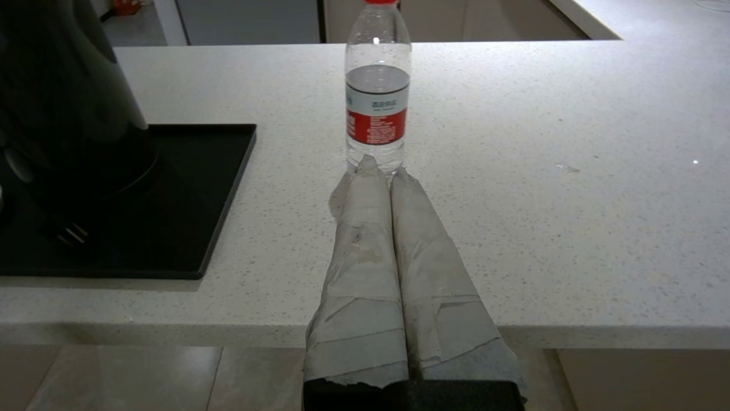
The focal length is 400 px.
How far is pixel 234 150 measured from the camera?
488 millimetres

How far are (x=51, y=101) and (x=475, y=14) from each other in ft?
5.85

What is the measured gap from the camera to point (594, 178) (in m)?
0.45

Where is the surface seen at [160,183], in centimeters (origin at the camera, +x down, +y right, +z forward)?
(-2.5, -23.0, 44.2)

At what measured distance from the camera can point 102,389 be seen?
1038 mm

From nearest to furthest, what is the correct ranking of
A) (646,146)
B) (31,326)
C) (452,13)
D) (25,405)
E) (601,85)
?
(31,326) < (646,146) < (601,85) < (25,405) < (452,13)

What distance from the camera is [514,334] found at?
32.6 centimetres

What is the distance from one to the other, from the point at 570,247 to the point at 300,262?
10.02 inches

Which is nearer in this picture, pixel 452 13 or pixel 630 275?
pixel 630 275

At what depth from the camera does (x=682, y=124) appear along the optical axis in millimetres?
534

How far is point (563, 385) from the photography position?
3.435ft

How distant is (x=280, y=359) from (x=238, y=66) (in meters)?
0.79

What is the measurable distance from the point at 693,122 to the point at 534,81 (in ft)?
0.69

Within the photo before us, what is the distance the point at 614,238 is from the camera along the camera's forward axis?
387 millimetres

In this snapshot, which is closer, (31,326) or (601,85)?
(31,326)

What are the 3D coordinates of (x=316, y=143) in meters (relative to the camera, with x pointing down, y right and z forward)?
(-0.078, -0.060, 0.507)

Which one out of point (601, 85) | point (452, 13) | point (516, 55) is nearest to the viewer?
point (601, 85)

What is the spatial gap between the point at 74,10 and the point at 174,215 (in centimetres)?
19.7

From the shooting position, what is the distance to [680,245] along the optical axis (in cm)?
38.1

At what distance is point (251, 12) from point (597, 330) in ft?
5.80

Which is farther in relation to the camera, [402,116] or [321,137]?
[321,137]

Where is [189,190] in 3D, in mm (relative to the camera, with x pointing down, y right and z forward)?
(-16, -192, 432)

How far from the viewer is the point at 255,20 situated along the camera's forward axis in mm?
1702
